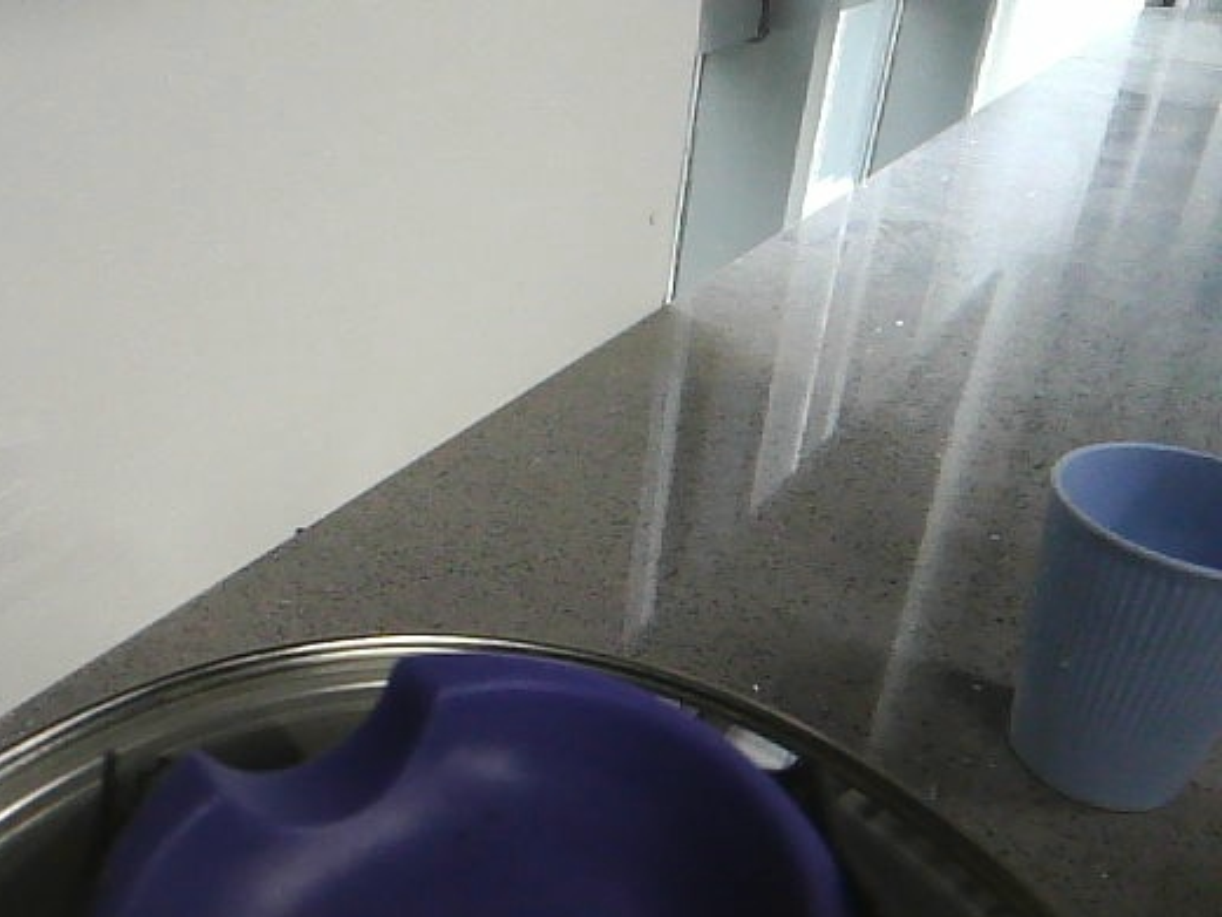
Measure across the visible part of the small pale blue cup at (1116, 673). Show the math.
Real span ≈ 12.4 cm
Opposite edges: (1116, 444), (1116, 807)
Span in pixels = 807 − 444 = 363 px
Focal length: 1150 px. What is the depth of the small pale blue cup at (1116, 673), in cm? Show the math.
Depth = focal length × real span ÷ span in pixels = 1150 × 12.4 ÷ 363 = 39.3 cm
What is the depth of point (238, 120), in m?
0.413
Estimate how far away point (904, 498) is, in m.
0.576
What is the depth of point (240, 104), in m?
0.411
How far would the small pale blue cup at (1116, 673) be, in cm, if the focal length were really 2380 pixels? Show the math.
Depth = focal length × real span ÷ span in pixels = 2380 × 12.4 ÷ 363 = 81.3 cm
